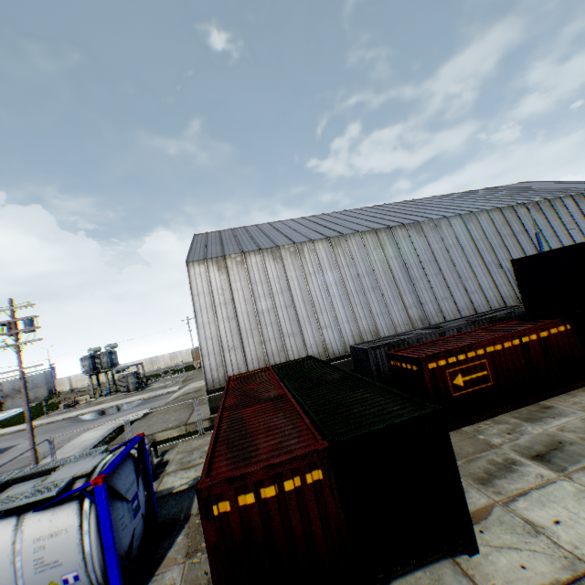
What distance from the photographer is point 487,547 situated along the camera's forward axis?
20.3 ft

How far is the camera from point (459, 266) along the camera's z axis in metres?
25.2

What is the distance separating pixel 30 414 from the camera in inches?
614

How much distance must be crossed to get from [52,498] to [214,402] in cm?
1289

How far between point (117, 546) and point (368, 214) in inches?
1274

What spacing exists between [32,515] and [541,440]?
14243 mm

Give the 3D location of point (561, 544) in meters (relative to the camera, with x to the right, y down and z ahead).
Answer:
(5.43, 5.08, 5.90)

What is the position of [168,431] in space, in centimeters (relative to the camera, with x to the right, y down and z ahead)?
(-767, 863, 1811)

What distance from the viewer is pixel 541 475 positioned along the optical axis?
790 cm

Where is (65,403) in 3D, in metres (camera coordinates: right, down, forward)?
(-30.33, 14.83, 39.06)

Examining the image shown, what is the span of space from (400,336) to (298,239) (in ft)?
39.3

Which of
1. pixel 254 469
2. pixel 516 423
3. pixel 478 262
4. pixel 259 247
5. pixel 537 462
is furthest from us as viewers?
pixel 478 262

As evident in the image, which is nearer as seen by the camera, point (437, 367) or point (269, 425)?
point (269, 425)

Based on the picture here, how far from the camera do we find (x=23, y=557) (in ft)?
20.6

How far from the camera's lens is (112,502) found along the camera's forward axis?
282 inches

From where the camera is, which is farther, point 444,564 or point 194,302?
point 194,302

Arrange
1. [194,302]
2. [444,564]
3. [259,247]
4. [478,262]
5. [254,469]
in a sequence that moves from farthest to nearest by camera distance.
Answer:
1. [478,262]
2. [259,247]
3. [194,302]
4. [444,564]
5. [254,469]

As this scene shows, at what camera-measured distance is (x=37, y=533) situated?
6461 mm

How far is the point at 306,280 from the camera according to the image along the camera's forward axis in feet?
75.7

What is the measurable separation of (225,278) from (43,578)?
17.6 m

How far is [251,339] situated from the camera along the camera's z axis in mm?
21031

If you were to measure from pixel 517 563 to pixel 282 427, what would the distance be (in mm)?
5346

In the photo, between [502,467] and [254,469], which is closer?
[254,469]
